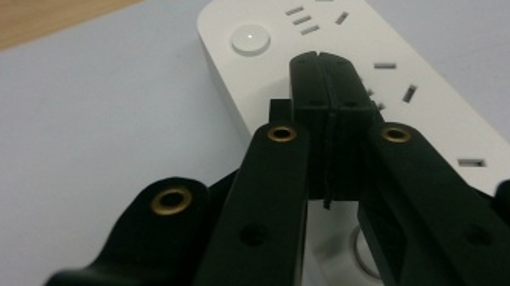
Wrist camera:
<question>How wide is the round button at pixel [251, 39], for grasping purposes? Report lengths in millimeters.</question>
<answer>roughly 15 millimeters</answer>
